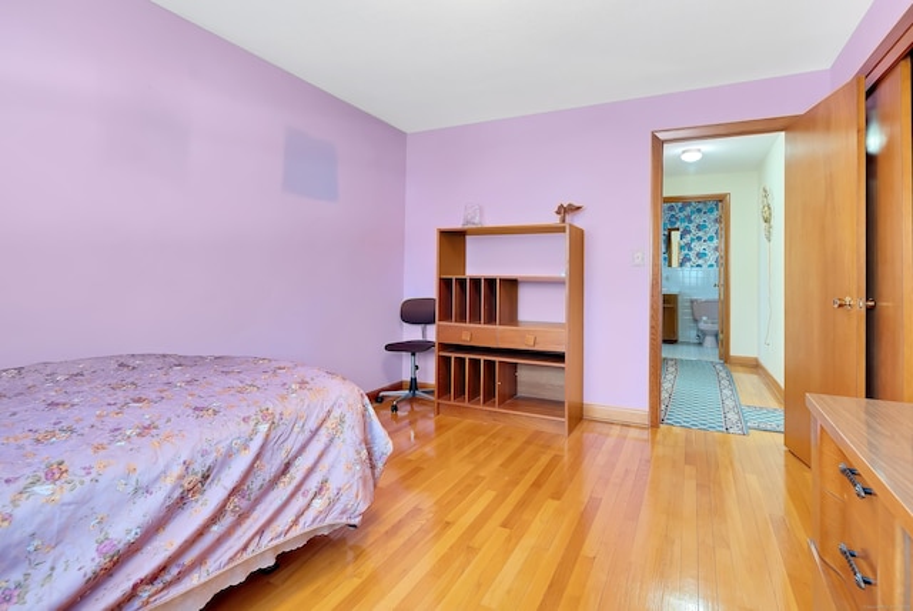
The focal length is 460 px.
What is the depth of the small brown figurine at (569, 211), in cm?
336.9
